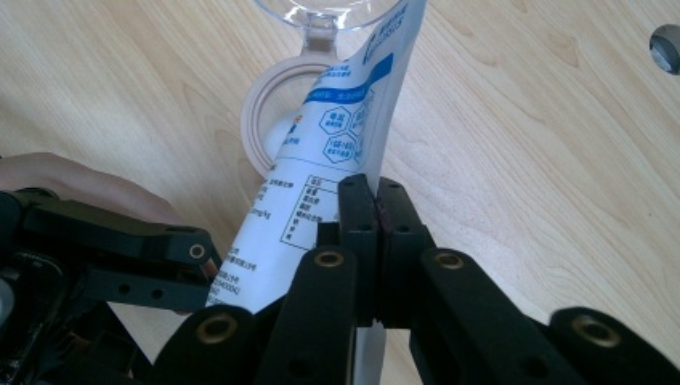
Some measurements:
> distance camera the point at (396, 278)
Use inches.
It's 3 inches away.
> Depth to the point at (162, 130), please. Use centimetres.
Roughly 27 centimetres.
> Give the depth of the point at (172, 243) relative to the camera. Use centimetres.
I'd say 11 centimetres.
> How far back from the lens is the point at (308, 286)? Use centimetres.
About 7 centimetres from the camera.
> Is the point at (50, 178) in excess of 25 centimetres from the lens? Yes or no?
no
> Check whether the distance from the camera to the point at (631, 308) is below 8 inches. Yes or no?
no
